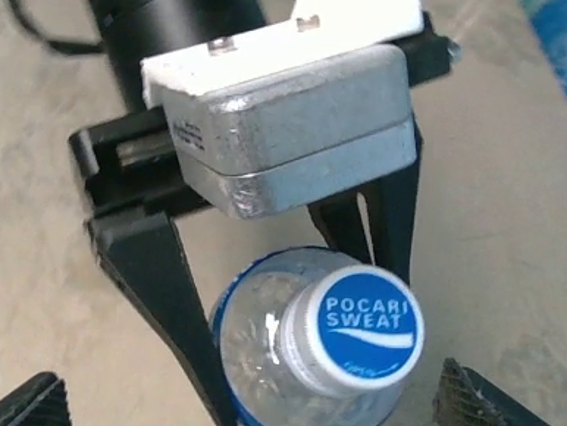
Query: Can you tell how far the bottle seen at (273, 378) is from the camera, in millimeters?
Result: 168
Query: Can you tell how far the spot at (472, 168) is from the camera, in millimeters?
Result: 582
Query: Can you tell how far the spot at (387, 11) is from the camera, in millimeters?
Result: 116
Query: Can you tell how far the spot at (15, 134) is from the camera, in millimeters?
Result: 411
